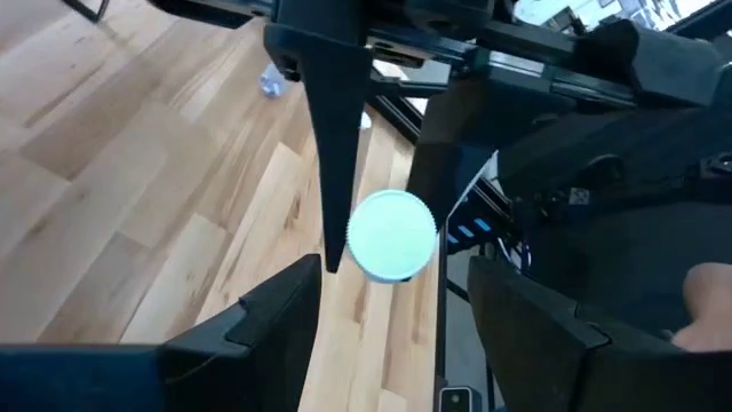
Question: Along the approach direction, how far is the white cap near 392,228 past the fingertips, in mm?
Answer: about 10 millimeters

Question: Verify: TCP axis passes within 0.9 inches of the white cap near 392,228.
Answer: yes

